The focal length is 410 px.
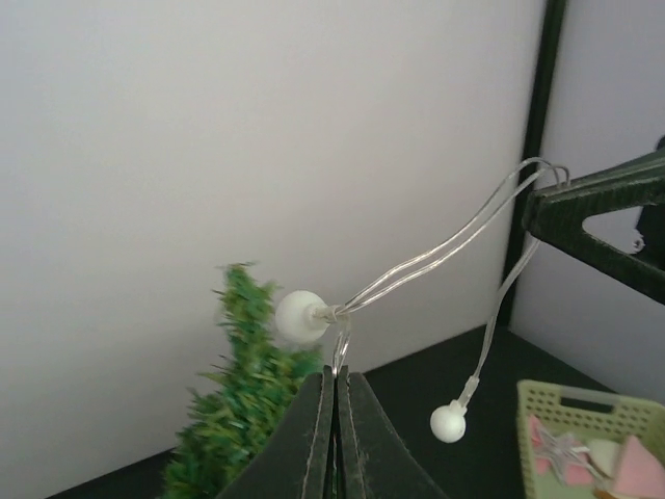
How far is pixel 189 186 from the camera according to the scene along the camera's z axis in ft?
1.78

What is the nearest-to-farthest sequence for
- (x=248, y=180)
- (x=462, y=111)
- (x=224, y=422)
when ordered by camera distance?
(x=224, y=422) → (x=248, y=180) → (x=462, y=111)

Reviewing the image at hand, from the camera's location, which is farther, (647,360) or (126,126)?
(647,360)

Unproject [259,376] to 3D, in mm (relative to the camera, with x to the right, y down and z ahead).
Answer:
(-40, 67, 217)

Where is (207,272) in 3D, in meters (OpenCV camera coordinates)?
(-0.186, 0.031, 0.598)

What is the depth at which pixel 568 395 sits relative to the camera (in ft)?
2.12

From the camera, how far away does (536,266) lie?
3.007ft

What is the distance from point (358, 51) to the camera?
1.973 ft

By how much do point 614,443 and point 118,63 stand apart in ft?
2.84

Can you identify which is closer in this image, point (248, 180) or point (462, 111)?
point (248, 180)

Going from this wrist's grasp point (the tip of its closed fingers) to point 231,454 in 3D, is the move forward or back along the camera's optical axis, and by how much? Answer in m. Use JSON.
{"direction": "forward", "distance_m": 0.113}

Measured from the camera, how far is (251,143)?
1.859 feet

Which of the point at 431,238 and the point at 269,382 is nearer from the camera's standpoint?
the point at 269,382

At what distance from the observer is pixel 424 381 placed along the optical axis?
797 millimetres

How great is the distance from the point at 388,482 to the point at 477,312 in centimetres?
98.6

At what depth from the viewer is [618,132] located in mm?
717

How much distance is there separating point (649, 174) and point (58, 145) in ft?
1.76

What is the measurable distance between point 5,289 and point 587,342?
3.280ft

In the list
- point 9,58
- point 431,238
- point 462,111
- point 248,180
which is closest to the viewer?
point 9,58

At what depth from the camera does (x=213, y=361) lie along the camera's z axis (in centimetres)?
65.3

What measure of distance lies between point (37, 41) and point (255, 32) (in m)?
0.24

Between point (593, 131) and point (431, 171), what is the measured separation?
31.5 cm

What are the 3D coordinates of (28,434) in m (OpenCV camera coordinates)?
(-0.415, 0.248, 0.547)

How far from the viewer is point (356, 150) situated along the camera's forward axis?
2.153 ft

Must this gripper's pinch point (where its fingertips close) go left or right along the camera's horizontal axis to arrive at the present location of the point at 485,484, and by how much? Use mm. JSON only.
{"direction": "right", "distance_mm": 220}

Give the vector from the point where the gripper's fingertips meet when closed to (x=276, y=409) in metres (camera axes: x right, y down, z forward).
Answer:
(-0.032, 0.054, 0.128)

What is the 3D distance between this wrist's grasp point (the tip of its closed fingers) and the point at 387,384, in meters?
0.74
